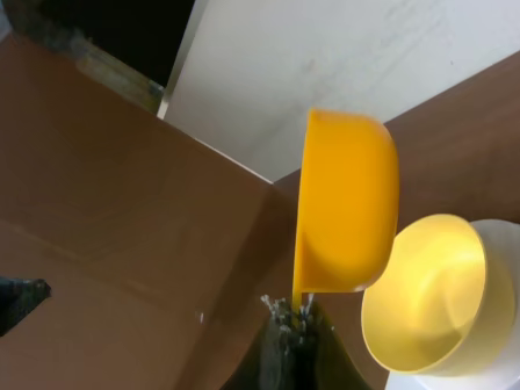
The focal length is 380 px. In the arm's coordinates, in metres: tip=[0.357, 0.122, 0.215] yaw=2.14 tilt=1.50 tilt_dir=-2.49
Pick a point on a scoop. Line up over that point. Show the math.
Scoop: pixel (345, 204)
Spot straight below the gripper: below the picture
Offset right in the picture: about 0.022 m
Offset up in the picture: about 0.024 m
Picture right, in the arm's axes = (cos(yaw), sin(yaw)) = (cos(2.14), sin(2.14)) = (-0.539, 0.842)
Picture up, in the arm's axes = (-sin(yaw), cos(yaw)) = (-0.842, -0.539)
Move = offset right * picture right + offset up * picture up = 0.022 * (-0.539, 0.842) + 0.024 * (-0.842, -0.539) = (-0.032, 0.006) m
Target = tip + move = (0.357, 0.122) + (-0.032, 0.006) = (0.325, 0.128) m
Distance to move = sqrt((-0.032)^2 + 0.006^2) = 0.033 m
Lined up to begin with (within 0.02 m)? 0.033 >= 0.02, so no
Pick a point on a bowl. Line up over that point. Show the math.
Bowl: pixel (434, 291)
Spot straight below the gripper: below the picture
Offset right in the picture: about -0.065 m
Offset up in the picture: about 0.159 m
Picture right, in the arm's axes = (cos(yaw), sin(yaw)) = (cos(2.14), sin(2.14)) = (-0.539, 0.842)
Picture up, in the arm's axes = (-sin(yaw), cos(yaw)) = (-0.842, -0.539)
Move = offset right * picture right + offset up * picture up = -0.065 * (-0.539, 0.842) + 0.159 * (-0.842, -0.539) = (-0.099, -0.140) m
Target = tip + move = (0.357, 0.122) + (-0.099, -0.140) = (0.258, -0.018) m
Distance to move = sqrt((-0.099)^2 + (-0.140)^2) = 0.171 m
Lined up to begin with (within 0.02 m)? 0.171 >= 0.02, so no
